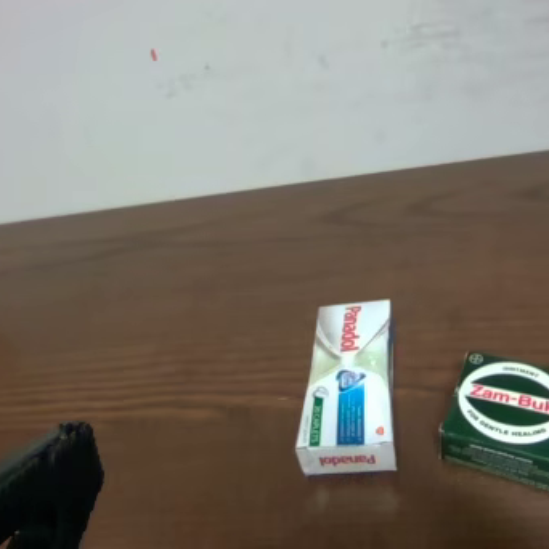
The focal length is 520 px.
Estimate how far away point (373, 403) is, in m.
0.278
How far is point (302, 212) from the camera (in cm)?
55.2
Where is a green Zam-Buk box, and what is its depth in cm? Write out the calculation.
Pixel: (512, 418)
Endpoints: (500, 474), (524, 363)
Span in the image = √((524 - 500)² + (474 - 363)²) = 114 px
Physical span ≈ 6.2 cm
Distance from the camera = focal length · physical span / span in the image = 520 · 6.2 / 114 = 28.3 cm
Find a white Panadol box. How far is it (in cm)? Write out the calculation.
Pixel: (345, 435)
Endpoints: (307, 388), (390, 386)
Span in the image = √((390 - 307)² + (388 - 386)²) = 83 px
Physical span ≈ 4.7 cm
Distance from the camera = focal length · physical span / span in the image = 520 · 4.7 / 83 = 29.4 cm
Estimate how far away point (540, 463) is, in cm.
24.6
